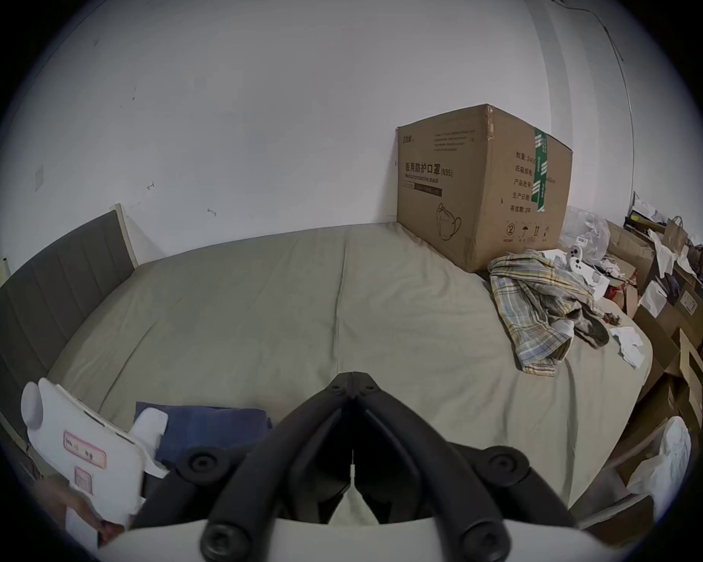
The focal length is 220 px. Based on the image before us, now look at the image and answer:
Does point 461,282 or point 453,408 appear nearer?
point 453,408

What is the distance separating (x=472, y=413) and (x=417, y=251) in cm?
57.8

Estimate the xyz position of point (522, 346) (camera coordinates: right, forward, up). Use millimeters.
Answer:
(320, 312, -122)

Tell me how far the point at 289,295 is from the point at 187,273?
19.35 inches

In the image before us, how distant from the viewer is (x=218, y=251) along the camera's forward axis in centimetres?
83.8

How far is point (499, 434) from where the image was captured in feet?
0.65

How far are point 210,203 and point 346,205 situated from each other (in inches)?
26.32

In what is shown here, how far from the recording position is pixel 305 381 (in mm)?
303

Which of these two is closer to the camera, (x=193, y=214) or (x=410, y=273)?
(x=410, y=273)

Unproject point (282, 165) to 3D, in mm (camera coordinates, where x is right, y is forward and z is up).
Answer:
(-315, 867, 525)

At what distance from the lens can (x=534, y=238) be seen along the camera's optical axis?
59.3 cm

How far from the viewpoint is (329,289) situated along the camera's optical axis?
21.04 inches

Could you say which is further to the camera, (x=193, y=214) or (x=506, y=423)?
(x=193, y=214)

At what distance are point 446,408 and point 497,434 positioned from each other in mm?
86

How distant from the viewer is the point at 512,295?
43.2cm

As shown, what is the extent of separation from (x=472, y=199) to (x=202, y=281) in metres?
0.87

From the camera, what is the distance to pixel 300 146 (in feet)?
2.77

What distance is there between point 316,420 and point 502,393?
0.33 meters

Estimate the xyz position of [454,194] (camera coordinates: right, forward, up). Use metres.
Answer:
(0.330, 0.615, 0.278)

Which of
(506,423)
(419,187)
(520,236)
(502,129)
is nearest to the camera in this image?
(506,423)

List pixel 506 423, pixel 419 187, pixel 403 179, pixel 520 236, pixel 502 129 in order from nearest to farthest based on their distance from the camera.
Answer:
1. pixel 506 423
2. pixel 502 129
3. pixel 520 236
4. pixel 419 187
5. pixel 403 179

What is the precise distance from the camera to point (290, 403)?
27.0cm

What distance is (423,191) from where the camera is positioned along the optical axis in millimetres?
799
